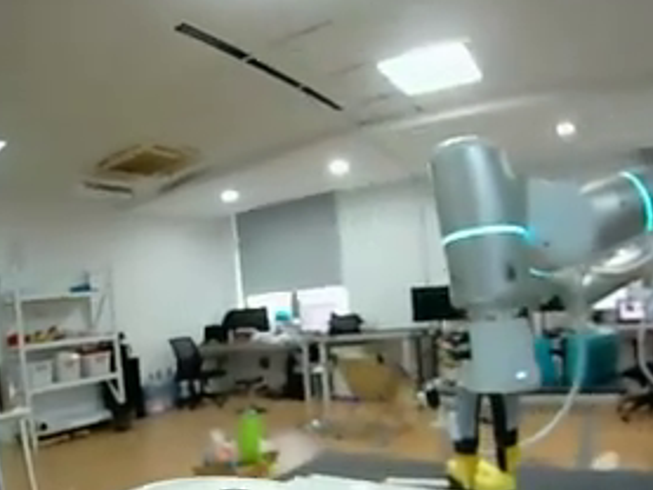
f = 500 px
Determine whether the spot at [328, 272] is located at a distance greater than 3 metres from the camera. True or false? True
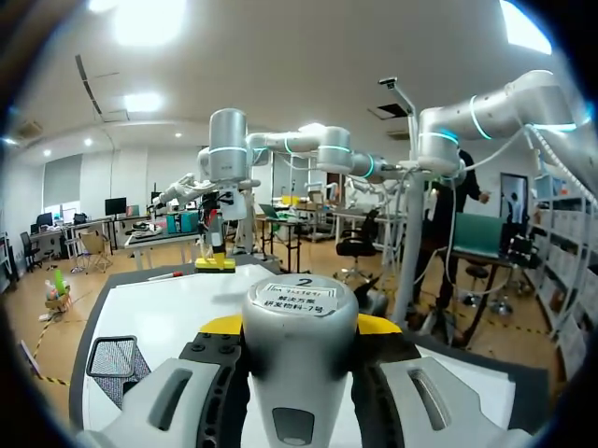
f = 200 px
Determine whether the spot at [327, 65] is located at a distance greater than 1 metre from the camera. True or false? True
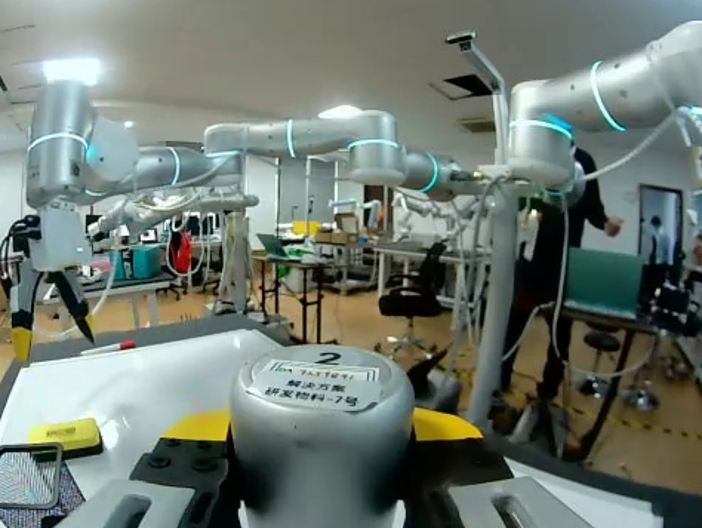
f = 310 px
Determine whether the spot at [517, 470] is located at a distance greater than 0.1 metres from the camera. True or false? True
